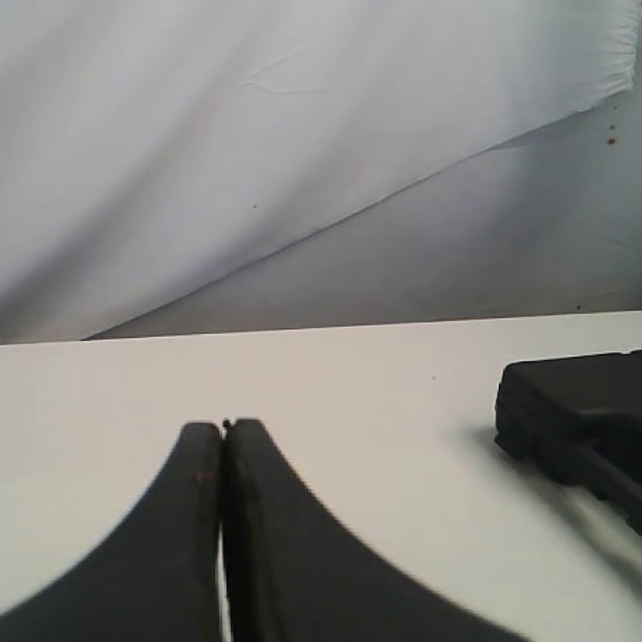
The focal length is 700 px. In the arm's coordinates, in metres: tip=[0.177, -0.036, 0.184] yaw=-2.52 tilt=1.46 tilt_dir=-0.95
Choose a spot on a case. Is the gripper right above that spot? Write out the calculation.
Case: at (599, 416)
Where the gripper would land: below the picture
Offset right in the picture ≈ 0.248 m
Offset up in the picture ≈ 0.292 m
Picture right, in the arm's axes = (cos(yaw), sin(yaw)) = (cos(-2.52), sin(-2.52)) = (-0.813, -0.582)
Picture up, in the arm's axes = (-sin(yaw), cos(yaw)) = (0.582, -0.813)
Move = offset right × picture right + offset up × picture up = 0.248 × (-0.813, -0.582) + 0.292 × (0.582, -0.813) = (-0.032, -0.382) m
New position = tip + move = (0.177, -0.036) + (-0.032, -0.382) = (0.145, -0.418) m
Distance to move = √((-0.032)² + (-0.382)²) = 0.383 m
Lined up (within 0.02 m)? 0.383 ≥ 0.02, so no
